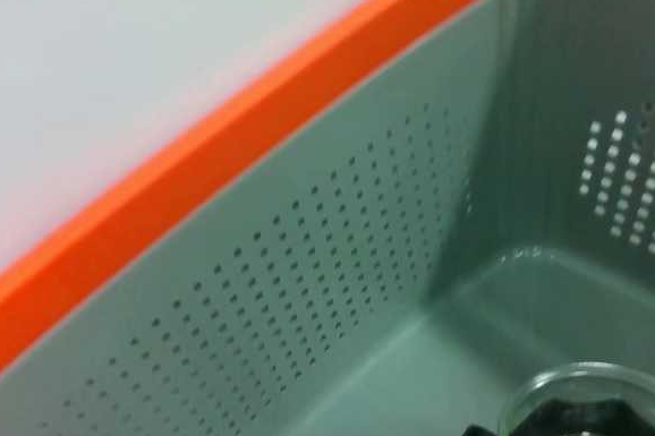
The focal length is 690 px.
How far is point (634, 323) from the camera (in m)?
0.361
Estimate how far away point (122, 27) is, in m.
0.198
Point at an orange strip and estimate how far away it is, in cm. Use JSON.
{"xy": [42, 288], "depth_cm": 20.8}
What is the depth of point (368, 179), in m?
0.289
